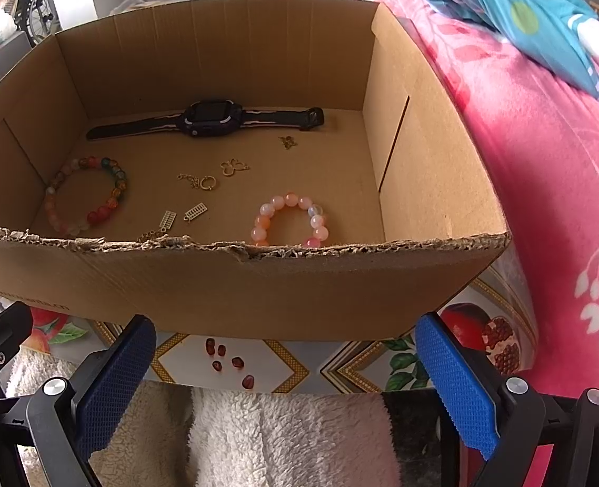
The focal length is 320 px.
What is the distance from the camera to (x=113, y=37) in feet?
0.740

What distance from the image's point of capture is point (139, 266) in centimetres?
9.6

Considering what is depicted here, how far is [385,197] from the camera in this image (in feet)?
0.784

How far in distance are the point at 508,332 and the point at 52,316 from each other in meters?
0.331

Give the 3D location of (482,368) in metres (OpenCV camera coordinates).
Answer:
(0.051, 0.035, 0.075)

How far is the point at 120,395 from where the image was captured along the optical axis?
76 millimetres

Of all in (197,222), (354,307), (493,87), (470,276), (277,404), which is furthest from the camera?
(493,87)

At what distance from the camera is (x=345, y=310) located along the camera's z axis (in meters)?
0.130

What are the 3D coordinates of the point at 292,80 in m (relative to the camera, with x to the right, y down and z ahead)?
(-0.005, -0.158, 0.287)

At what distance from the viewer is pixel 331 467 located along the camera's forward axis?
0.165m

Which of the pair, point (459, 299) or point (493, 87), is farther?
point (493, 87)

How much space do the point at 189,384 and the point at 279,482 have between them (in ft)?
0.270

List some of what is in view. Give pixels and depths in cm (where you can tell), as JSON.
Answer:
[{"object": "pink floral blanket", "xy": [595, 210]}, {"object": "white fleece", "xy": [289, 463], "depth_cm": 16.3}]

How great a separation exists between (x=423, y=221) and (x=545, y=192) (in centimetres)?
16.7

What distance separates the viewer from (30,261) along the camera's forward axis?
9.9 centimetres

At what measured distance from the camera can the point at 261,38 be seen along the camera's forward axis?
0.248m

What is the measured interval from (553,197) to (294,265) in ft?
0.855

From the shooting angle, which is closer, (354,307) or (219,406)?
(354,307)
